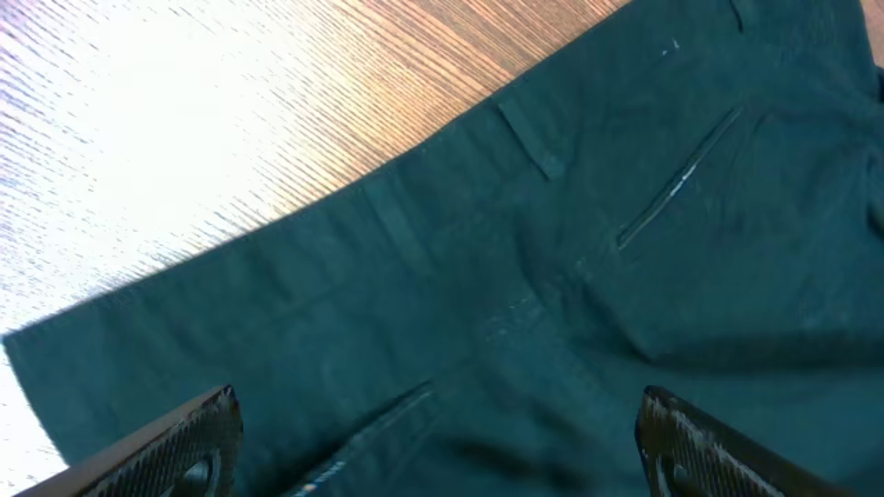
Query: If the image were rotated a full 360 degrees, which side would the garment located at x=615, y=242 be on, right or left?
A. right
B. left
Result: A.
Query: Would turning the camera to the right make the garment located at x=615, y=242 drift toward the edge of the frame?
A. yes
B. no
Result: B.
